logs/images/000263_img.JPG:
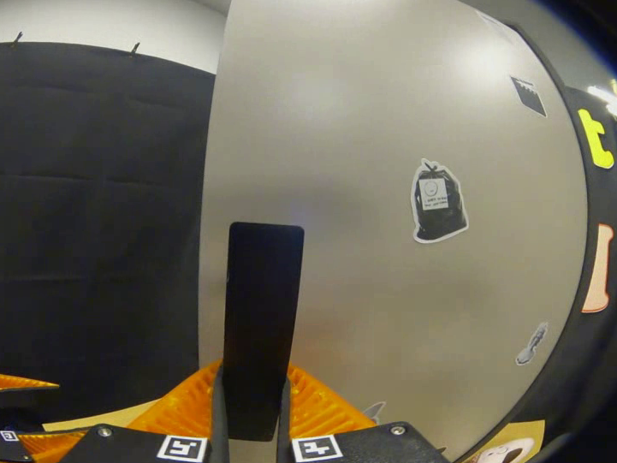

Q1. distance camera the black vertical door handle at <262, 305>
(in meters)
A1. 0.120 metres.

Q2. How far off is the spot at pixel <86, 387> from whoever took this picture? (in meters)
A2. 0.571 metres.

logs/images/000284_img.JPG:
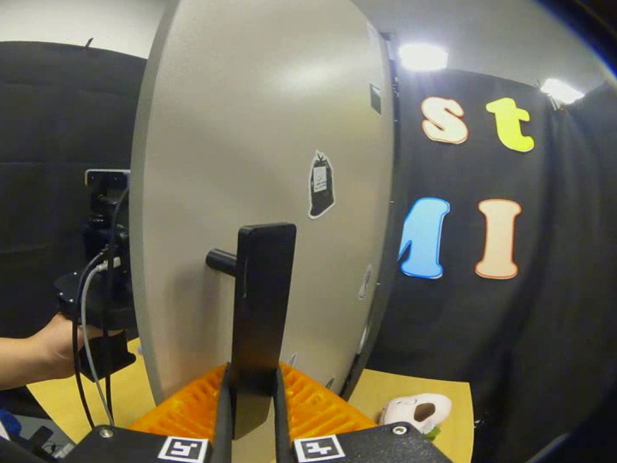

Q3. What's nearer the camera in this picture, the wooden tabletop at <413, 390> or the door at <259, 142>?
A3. The door.

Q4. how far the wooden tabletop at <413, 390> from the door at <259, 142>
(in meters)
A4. 0.880 metres.

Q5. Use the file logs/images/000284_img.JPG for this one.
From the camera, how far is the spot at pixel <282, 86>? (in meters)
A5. 0.163 metres.

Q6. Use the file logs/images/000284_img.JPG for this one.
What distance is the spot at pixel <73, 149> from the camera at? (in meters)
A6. 0.612 metres.

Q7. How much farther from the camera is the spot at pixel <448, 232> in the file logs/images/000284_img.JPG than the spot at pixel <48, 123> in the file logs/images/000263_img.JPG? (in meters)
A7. 0.430 metres.

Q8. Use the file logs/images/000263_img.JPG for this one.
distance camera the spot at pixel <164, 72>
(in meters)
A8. 0.774 metres.

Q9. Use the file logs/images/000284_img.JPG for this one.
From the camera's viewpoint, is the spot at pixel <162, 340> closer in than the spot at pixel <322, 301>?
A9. Yes.

